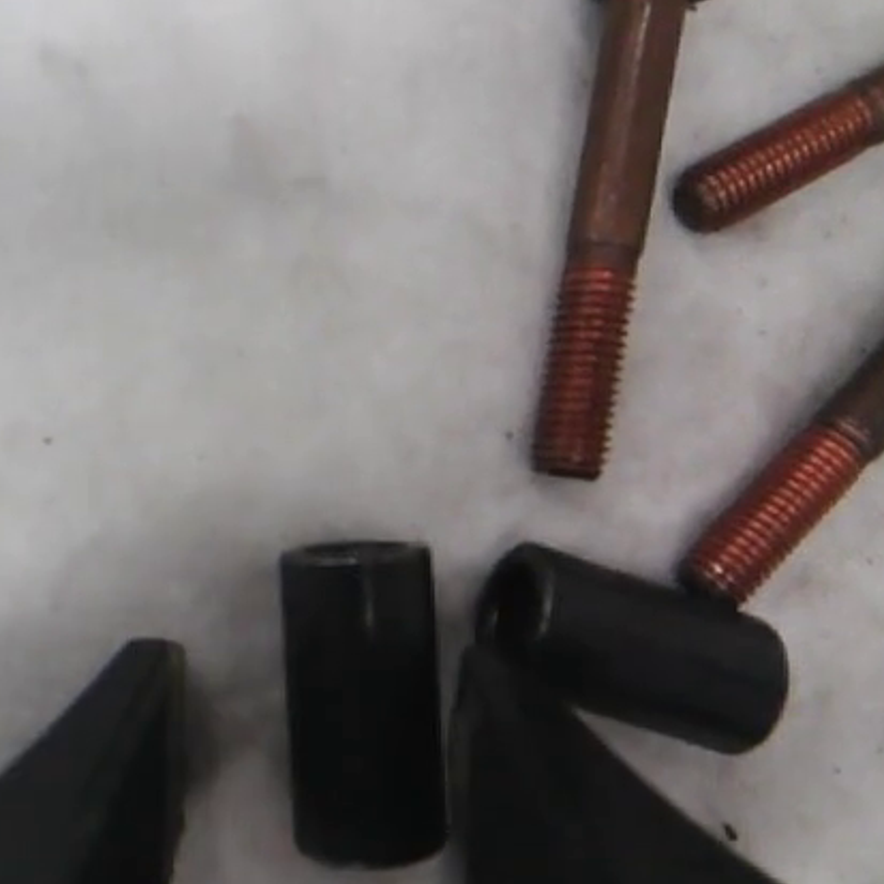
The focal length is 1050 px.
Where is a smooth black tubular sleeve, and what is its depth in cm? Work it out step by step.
Position in the image: (362, 698)
Edges: (288, 709), (440, 701)
Size in the image = √((440 − 288)² + (709 − 701)²) = 152 px
True size ≈ 1.7 cm
Distance from the camera = focal length × true size / size in the image = 1050 × 1.7 / 152 = 11.7 cm
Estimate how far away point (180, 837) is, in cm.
12.0
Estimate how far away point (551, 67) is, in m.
0.139
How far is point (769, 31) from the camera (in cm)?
14.8
